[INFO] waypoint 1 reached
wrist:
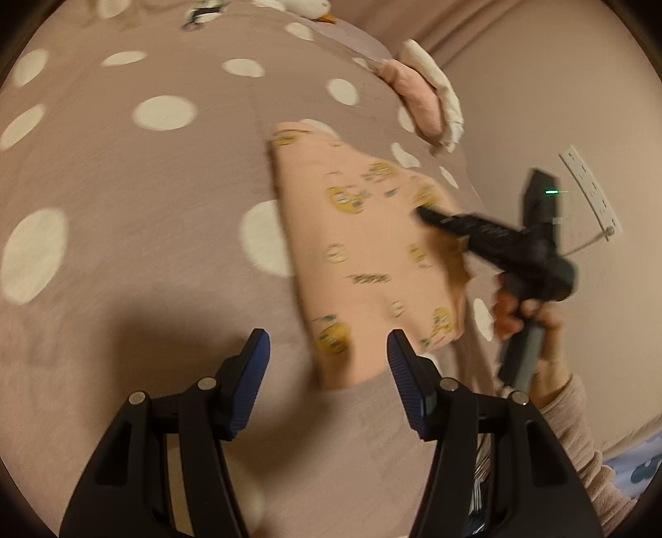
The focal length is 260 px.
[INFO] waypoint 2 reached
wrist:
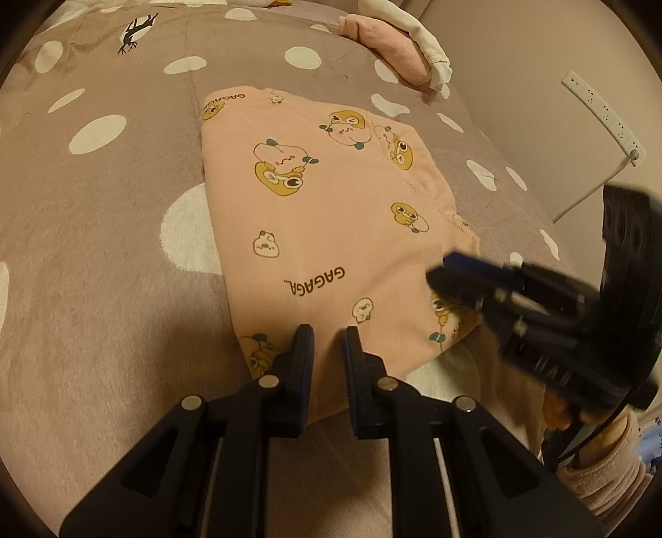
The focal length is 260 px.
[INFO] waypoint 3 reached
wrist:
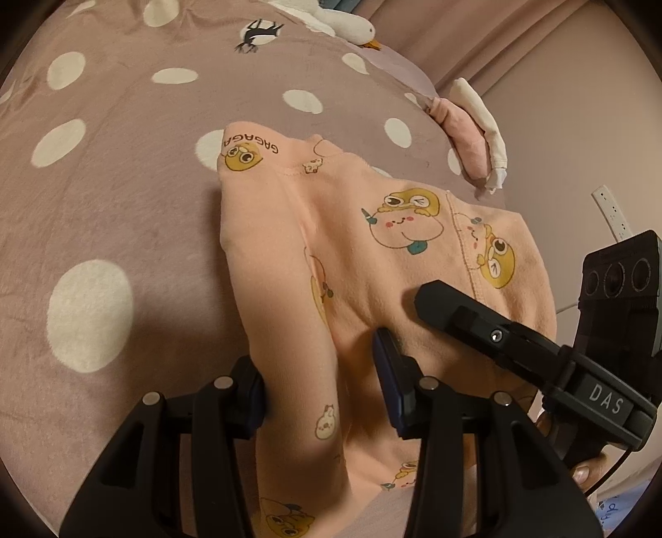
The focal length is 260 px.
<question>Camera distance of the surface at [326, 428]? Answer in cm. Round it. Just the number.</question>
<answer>8</answer>
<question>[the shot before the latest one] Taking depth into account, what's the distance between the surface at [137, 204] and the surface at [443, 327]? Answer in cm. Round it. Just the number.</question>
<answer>21</answer>
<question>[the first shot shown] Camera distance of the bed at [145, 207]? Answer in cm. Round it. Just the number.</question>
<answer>14</answer>
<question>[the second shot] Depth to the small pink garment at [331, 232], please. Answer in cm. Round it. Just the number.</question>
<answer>14</answer>
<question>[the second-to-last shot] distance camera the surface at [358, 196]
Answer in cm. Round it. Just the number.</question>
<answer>15</answer>
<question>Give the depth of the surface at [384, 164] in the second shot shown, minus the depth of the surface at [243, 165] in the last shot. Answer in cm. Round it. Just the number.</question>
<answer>7</answer>
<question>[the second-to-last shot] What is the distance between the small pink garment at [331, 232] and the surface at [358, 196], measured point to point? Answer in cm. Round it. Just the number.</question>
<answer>3</answer>
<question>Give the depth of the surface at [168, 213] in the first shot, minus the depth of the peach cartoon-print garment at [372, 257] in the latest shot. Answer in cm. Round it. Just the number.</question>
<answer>4</answer>
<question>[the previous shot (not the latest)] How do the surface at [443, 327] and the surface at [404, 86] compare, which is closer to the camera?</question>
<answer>surface at [443, 327]</answer>
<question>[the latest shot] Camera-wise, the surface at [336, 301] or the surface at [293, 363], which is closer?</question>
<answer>surface at [293, 363]</answer>
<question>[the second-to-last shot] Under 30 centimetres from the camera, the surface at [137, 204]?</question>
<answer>yes</answer>
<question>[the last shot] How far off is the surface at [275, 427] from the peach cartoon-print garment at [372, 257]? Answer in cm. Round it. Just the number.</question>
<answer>8</answer>
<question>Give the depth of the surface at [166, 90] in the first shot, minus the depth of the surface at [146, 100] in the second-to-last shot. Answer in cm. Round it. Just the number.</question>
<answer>3</answer>
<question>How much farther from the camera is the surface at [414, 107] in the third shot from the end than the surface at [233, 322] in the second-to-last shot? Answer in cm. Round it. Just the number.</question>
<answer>38</answer>
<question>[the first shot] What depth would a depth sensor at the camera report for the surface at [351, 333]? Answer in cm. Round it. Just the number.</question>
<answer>17</answer>
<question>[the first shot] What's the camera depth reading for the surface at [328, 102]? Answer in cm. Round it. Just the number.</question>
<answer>38</answer>
